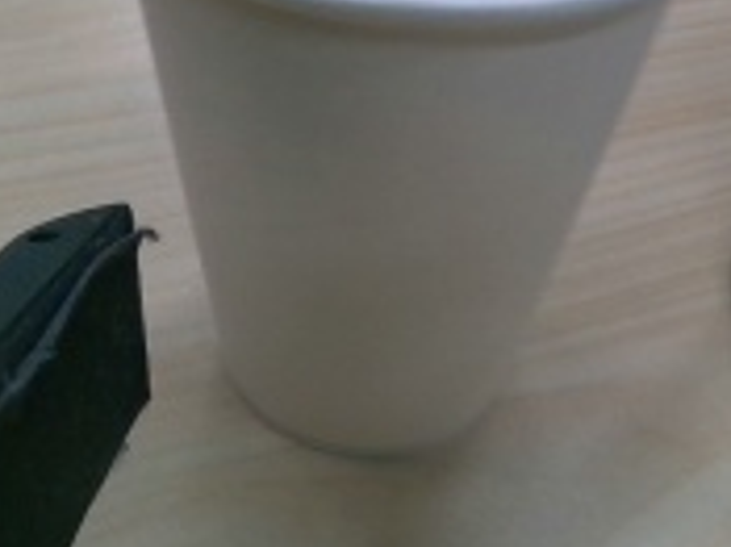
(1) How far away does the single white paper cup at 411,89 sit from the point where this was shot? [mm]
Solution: Depth: 89 mm.
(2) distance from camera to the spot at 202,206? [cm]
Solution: Its depth is about 12.3 cm.
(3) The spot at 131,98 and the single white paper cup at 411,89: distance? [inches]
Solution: approx 5.5 in
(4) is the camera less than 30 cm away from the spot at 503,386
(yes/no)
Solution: yes
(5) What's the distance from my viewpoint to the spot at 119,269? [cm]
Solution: I'd estimate 8.8 cm.
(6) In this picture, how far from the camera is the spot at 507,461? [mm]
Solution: It's roughly 153 mm from the lens.
